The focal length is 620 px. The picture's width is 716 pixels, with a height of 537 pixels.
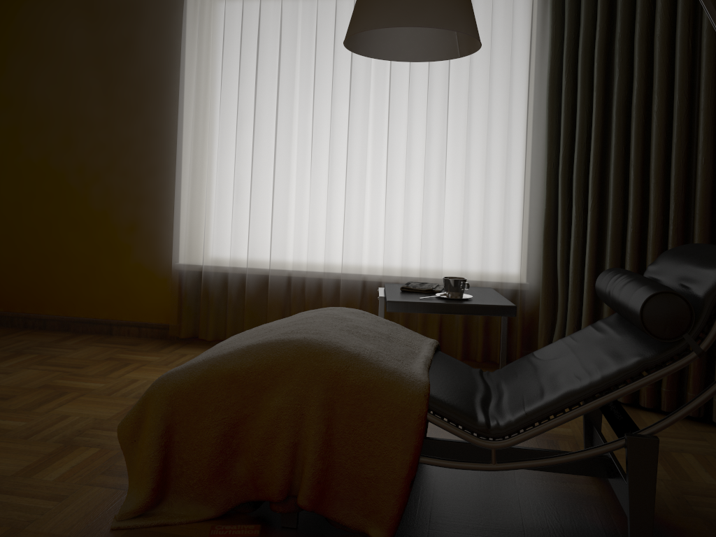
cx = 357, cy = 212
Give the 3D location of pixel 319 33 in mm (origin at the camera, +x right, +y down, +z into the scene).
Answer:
(-219, -1027, 3545)

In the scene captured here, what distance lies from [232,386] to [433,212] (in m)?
1.96

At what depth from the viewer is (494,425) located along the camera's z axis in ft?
5.34

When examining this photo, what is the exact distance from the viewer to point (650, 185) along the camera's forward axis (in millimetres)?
2776

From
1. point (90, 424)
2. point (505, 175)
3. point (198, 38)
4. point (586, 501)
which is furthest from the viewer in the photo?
point (198, 38)

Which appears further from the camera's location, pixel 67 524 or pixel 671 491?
pixel 671 491

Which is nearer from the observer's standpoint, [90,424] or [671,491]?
[671,491]

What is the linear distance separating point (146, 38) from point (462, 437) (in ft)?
10.5

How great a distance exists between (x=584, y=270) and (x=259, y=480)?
2.01m

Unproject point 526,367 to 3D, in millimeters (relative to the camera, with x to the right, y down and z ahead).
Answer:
(545, 501, 2001)

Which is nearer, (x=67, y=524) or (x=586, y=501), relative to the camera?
(x=67, y=524)

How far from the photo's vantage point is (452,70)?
343 centimetres

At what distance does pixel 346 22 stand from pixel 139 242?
1.85 meters

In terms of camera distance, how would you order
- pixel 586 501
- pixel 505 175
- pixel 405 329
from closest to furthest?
pixel 586 501 < pixel 405 329 < pixel 505 175

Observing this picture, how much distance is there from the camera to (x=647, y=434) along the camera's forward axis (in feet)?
5.03

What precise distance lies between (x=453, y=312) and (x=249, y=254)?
160 cm

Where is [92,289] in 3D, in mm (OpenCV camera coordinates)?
(-1682, 488, 3915)

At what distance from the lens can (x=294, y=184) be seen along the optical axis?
3.62 metres

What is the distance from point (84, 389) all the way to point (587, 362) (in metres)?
2.20

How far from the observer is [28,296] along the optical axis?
400cm

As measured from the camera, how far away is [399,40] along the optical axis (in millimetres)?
2232

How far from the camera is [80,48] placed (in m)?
3.91

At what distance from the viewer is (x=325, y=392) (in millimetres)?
1651
